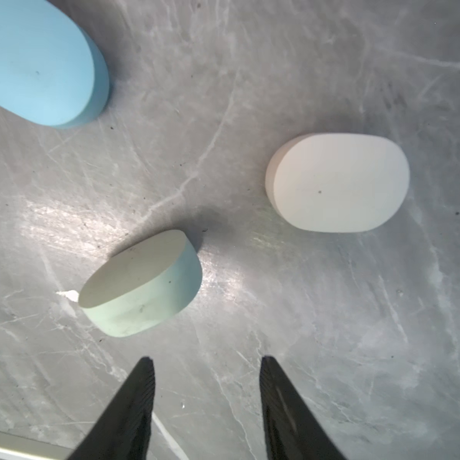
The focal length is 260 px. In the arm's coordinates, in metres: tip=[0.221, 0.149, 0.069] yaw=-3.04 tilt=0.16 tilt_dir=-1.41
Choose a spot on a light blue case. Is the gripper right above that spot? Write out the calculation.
Light blue case: pixel (14, 48)
Going straight down, the gripper lands at: (205, 281)
Gap right in the picture ≈ -0.070 m
Gap up in the picture ≈ 0.106 m
Picture right, in the arm's axes = (cos(yaw), sin(yaw)) = (cos(-3.04), sin(-3.04)) = (-0.995, -0.101)
Picture up, in the arm's axes = (-sin(yaw), cos(yaw)) = (0.101, -0.995)
Move = gap right · picture right + gap up · picture up = -0.070 · (-0.995, -0.101) + 0.106 · (0.101, -0.995) = (0.080, -0.098) m
Goal = tip + move = (0.221, 0.149) + (0.080, -0.098) = (0.301, 0.051) m
Length of the move = √(0.080² + (-0.098)²) = 0.127 m
Lined up (within 0.02 m)? 0.127 ≥ 0.02, so no
